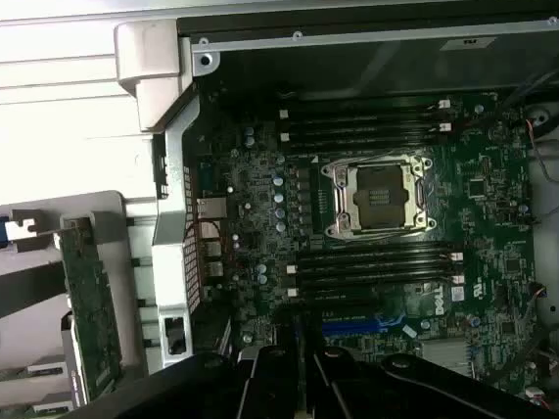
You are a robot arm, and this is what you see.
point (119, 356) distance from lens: 35 cm
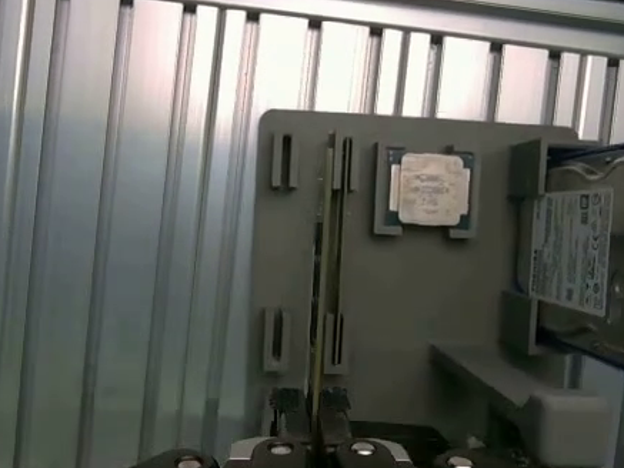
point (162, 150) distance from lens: 35 cm
